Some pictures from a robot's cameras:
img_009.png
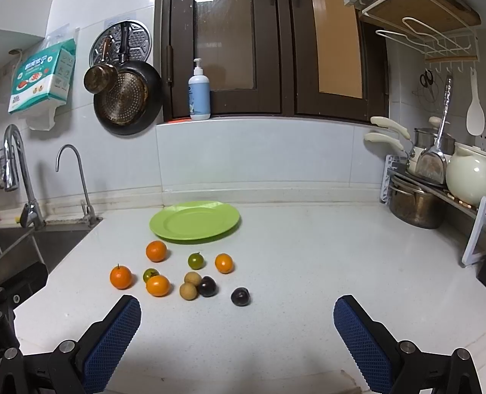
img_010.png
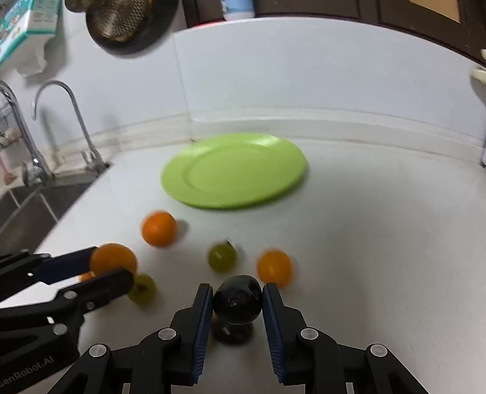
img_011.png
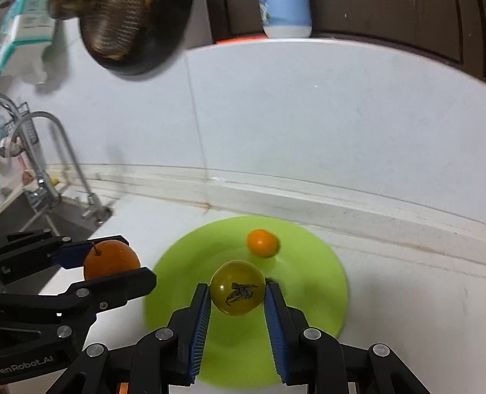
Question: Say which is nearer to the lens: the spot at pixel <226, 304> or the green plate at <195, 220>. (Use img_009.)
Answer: the spot at pixel <226, 304>

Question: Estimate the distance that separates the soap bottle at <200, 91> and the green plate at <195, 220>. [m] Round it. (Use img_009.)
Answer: 0.35 metres

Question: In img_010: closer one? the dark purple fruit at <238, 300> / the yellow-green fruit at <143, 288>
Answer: the dark purple fruit

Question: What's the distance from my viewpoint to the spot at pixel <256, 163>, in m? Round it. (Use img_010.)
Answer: 0.37 metres

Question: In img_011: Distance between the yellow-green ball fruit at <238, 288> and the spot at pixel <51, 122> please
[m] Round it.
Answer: 0.68 metres

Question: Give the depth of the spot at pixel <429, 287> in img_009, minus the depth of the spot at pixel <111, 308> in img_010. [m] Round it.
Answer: 0.12 metres

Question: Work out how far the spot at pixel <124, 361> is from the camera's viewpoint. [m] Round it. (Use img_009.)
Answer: 0.20 metres

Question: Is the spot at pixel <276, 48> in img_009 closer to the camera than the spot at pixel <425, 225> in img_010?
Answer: no

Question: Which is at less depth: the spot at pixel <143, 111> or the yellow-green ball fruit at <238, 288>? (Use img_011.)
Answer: the yellow-green ball fruit at <238, 288>

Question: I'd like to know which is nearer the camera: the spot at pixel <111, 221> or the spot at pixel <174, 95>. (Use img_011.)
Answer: the spot at pixel <174, 95>

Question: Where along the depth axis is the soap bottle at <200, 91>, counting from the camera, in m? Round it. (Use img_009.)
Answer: 0.60 metres

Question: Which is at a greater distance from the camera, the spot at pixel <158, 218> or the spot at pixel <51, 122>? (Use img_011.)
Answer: the spot at pixel <51, 122>

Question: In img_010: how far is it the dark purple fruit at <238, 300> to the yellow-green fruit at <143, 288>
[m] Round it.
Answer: 0.12 metres

